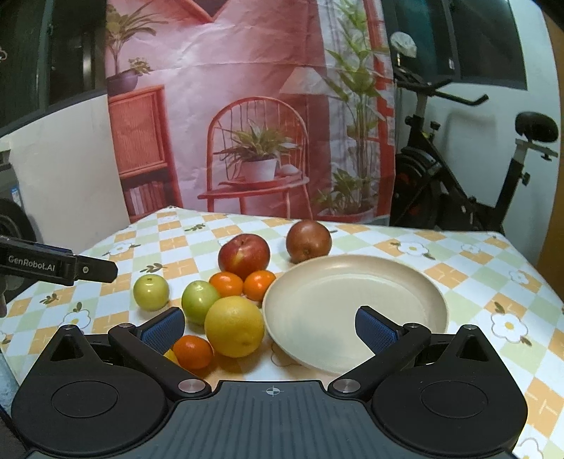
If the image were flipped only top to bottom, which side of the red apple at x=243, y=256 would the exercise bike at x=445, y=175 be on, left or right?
Right.
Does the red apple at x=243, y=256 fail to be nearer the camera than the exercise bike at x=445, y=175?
No.
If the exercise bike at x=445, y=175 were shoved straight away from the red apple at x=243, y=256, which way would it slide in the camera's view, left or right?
Right.
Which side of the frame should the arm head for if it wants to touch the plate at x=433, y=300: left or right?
Right.
